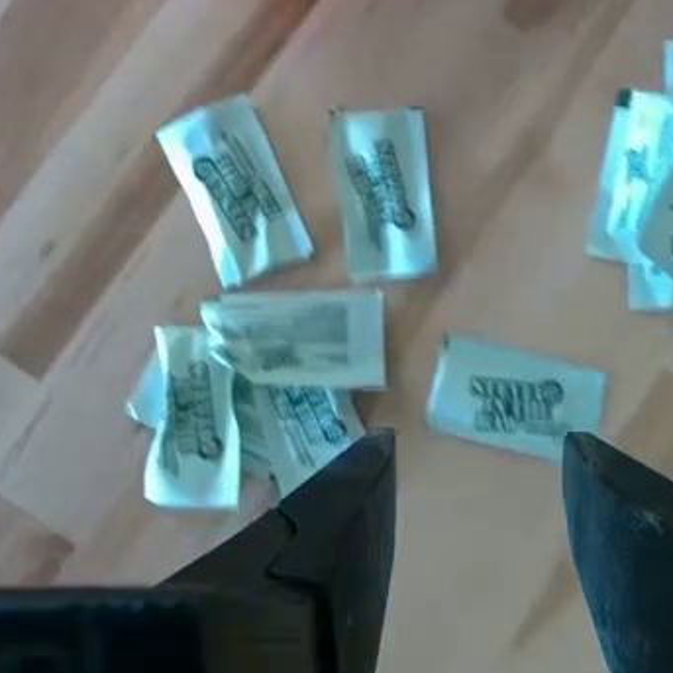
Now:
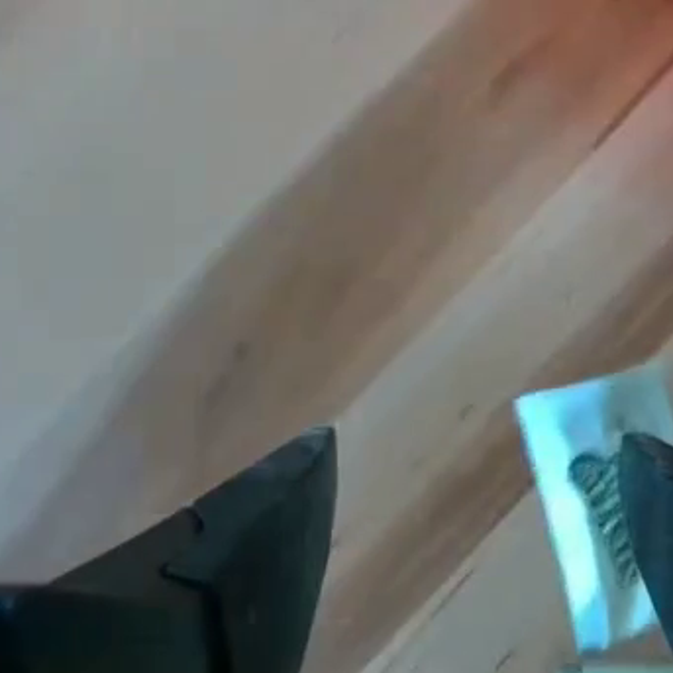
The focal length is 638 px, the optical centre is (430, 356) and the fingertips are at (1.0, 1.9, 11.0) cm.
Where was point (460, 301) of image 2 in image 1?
[111, 81]
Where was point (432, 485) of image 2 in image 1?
[111, 198]
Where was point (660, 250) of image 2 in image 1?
[242, 28]
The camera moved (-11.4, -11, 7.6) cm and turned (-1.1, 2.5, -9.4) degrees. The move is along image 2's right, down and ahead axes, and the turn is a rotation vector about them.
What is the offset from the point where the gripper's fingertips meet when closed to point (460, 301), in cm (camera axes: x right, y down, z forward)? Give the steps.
In image 1: (111, 81)
Lens distortion: small
Corrected for the turn = (111, 81) rotated by (1.1, -2.5, 9.4) degrees = (125, 8)
Disparity in x = 125 - 460 = -335 px
Pixels from centre = 125 - 430 = -305 px
Depth = (focal length * move right - pixels from centre * move ahead) / disparity = (638 * (-11.4) - (-305) * 7.6) / (-335) = (-7273.2 - (-2318)) / (-335) = -4955.2 / (-335) = 14.8 cm
Right of the camera = (x - centre x) * depth / focal length = (460 - 430) * 14.8 / 638 = 0.7 cm
Down from the camera = (y - centre y) * depth / focal length = (301 - 356) * 14.8 / 638 = -1.3 cm
Offset = (right, down, depth) - fingertips = (0.7, -1.3, 14.8) - (1.0, 1.9, 11.0) = (-0.3, -3.2, 3.8) cm
If I closed now, would that point be between the fingertips? no
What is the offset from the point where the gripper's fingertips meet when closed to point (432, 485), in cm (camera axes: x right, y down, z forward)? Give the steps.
In image 1: (111, 198)
Lens distortion: small
Corrected for the turn = (111, 198) rotated by (1.1, -2.5, 9.4) degrees = (106, 127)
Disparity in y = 127 - 485 = -358 px
Pixels from centre = 127 - 356 = -229 px
Depth = (focal length * move down - pixels from centre * move ahead) / disparity = (638 * (-11) - (-229) * 7.6) / (-358) = (-7018 - (-1740.4)) / (-358) = -5277.6 / (-358) = 14.7 cm
Right of the camera = (x - centre x) * depth / focal length = (432 - 430) * 14.7 / 638 = 0.0 cm
Down from the camera = (y - centre y) * depth / focal length = (485 - 356) * 14.7 / 638 = 3.0 cm
Offset = (right, down, depth) - fingertips = (0.0, 3.0, 14.7) - (1.0, 1.9, 11.0) = (-1.0, 1.1, 3.7) cm
If I closed now, would that point be between the fingertips? no
